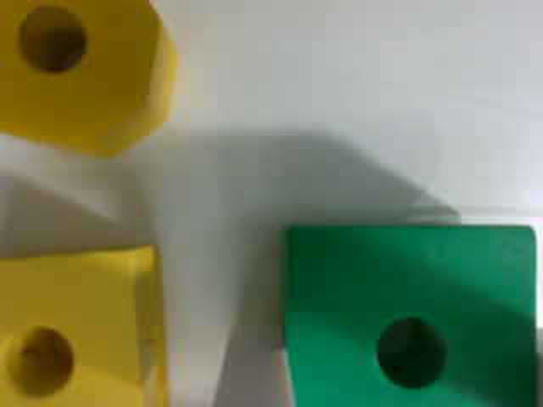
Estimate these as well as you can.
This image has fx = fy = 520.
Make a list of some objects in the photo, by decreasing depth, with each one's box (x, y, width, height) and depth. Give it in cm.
1. yellow hexagonal block: [0, 0, 178, 158]; 12.8 cm
2. yellow rectangular block: [0, 248, 168, 159]; 12.7 cm

